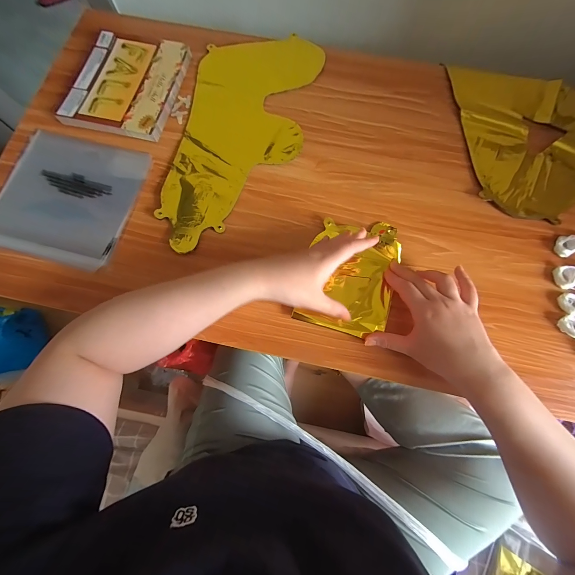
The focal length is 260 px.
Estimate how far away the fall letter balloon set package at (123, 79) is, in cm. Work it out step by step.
Edge pixels: (57, 117), (189, 49)
Actual size ≈ 25.0 cm
Apparent size = √((189 - 57)² + (117 - 49)²) = 148 px
Depth = focal length × actual size / apparent size = 260 × 25.0 / 148 = 43.9 cm
